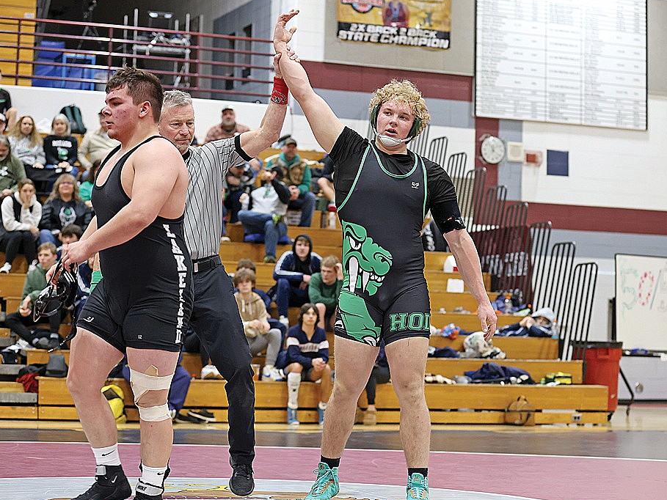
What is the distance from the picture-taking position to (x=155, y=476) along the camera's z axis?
337 centimetres

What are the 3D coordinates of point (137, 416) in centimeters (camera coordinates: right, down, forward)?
(-174, 148, 846)

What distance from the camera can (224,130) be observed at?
1222 cm

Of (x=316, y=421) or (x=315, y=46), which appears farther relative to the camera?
(x=315, y=46)

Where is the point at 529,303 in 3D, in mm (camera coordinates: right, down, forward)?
(2583, 701, 12550)

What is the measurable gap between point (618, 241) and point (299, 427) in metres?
8.70

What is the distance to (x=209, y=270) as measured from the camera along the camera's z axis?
432 centimetres

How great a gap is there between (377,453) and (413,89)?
10.3 ft

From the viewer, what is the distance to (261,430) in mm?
8197

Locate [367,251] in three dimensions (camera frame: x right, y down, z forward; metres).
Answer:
(0.15, 0.00, 4.05)

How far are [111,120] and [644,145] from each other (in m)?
14.0

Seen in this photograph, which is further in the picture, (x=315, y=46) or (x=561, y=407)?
(x=315, y=46)

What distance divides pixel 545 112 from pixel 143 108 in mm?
12963

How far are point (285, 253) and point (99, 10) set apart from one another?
12.5m

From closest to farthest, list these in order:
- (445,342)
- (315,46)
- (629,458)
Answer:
1. (629,458)
2. (445,342)
3. (315,46)

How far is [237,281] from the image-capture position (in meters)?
9.22

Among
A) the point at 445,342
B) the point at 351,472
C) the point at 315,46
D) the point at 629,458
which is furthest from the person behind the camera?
the point at 315,46

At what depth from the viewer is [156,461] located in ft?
11.1

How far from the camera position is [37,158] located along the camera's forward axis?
462 inches

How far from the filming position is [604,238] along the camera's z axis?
1558 centimetres

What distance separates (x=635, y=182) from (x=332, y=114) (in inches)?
504

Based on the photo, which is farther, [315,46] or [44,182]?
[315,46]

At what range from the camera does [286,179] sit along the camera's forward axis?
1186cm
